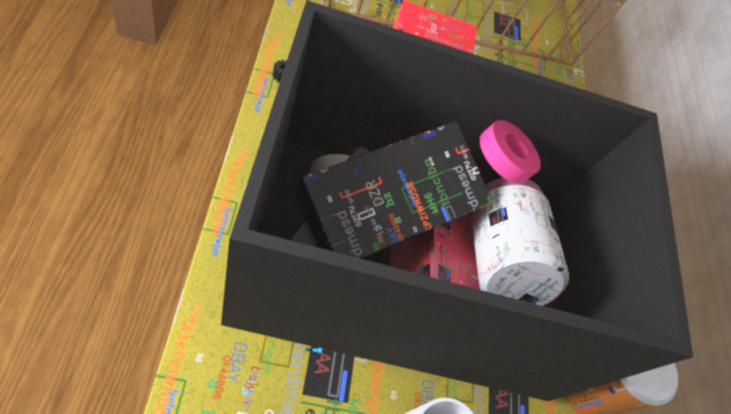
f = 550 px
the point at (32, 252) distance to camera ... 56.3 in
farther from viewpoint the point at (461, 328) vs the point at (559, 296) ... the point at (559, 296)
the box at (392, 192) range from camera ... 20.5 in
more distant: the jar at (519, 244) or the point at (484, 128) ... the point at (484, 128)
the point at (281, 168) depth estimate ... 26.9 in
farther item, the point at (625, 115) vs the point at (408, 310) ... the point at (625, 115)
